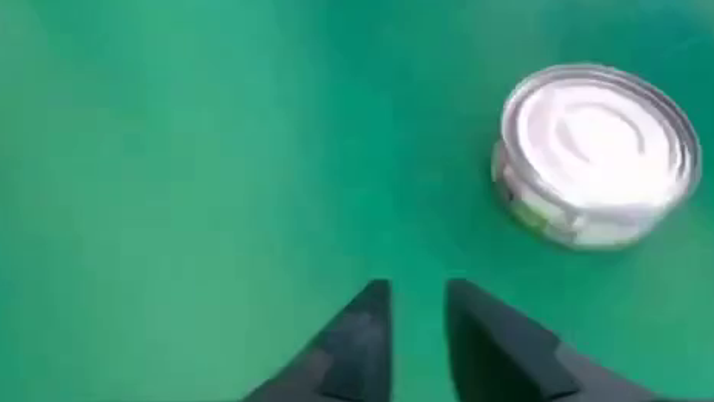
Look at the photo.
**Please tell me the depth of pixel (100, 111) as seen from the camera.**
28.0 cm

**Measure pixel (100, 111) to pixel (383, 74), straight line.**
15.8 cm

**Do you think pixel (288, 164) or pixel (266, 355) is closer to the camera?**
pixel (266, 355)

